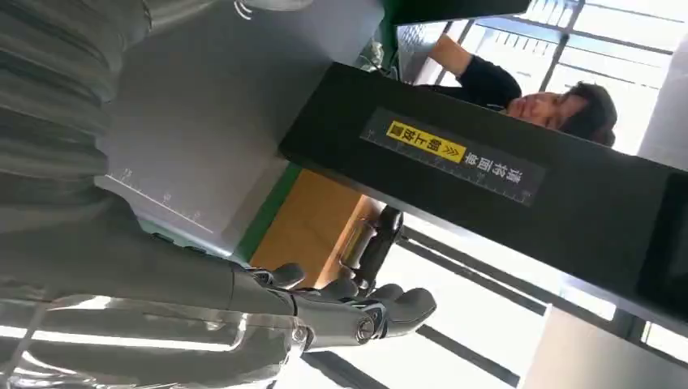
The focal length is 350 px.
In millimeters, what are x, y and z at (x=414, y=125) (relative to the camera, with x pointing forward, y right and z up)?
(427, 86, 87)

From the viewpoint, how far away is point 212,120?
1.117 ft

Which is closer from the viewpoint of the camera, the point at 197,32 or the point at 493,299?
the point at 197,32

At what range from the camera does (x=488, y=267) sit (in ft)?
9.683

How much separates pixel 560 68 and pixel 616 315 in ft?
7.980

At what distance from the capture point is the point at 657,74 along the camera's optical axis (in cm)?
322.5

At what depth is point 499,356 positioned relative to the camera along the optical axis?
8.901 ft

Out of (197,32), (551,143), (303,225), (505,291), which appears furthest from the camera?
(505,291)

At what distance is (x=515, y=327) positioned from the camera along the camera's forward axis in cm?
276.1

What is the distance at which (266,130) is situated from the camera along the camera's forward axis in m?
0.425

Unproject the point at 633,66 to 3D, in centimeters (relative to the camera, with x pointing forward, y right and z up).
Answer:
(332.1, 275.9, 125.4)

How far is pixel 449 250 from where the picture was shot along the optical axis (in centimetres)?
310.2

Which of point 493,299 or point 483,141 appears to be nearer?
point 483,141

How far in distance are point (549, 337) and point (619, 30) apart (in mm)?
3091

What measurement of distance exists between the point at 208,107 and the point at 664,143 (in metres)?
3.593

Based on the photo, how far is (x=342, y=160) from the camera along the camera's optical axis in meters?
0.433

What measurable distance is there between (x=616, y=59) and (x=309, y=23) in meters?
4.161

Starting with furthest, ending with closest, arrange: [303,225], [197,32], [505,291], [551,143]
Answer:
1. [505,291]
2. [303,225]
3. [551,143]
4. [197,32]

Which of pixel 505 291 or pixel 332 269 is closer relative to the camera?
pixel 332 269

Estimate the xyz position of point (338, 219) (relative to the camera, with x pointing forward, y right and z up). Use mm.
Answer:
(564, -9, -36)

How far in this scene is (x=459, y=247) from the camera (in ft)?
10.125

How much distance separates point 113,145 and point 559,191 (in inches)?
16.27

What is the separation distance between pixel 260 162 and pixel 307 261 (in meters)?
0.191
